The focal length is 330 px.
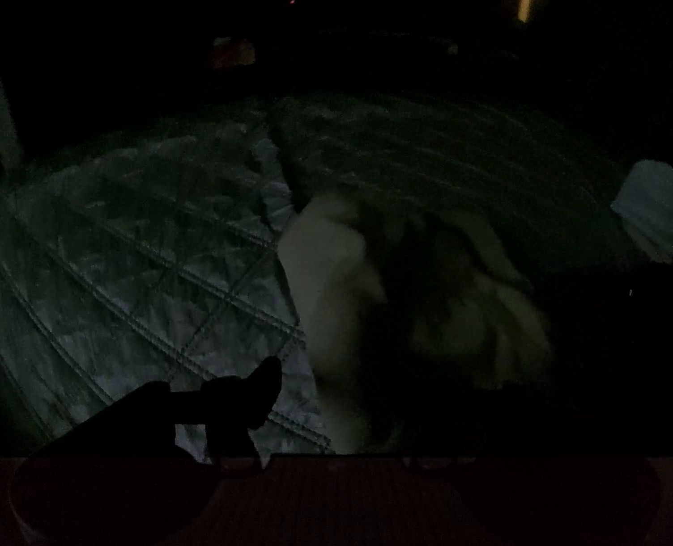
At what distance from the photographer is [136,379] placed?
18.1 cm

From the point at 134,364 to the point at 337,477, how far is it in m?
0.186

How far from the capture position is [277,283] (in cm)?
23.1

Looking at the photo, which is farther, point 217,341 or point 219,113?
point 219,113

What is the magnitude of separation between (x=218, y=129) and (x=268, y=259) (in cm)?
21.0

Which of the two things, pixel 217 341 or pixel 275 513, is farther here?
pixel 217 341

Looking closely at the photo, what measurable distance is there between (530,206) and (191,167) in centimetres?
36.3

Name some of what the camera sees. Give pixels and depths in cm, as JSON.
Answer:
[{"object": "darker blanket", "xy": [426, 152], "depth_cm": 34.7}, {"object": "quilted bedspread", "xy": [149, 268], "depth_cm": 23.5}]

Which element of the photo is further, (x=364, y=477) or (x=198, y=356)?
(x=198, y=356)

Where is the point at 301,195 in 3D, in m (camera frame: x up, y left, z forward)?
(0.068, 0.031, 0.287)

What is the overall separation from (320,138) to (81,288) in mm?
281

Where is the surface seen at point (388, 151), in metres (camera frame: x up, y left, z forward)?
(0.130, -0.055, 0.339)

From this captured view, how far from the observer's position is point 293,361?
0.647 ft

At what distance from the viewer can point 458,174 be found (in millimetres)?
328

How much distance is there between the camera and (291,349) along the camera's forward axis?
20.2 centimetres

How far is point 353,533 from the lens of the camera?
4.5 centimetres

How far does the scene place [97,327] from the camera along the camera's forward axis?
0.662ft

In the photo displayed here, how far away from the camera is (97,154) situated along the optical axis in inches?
12.91
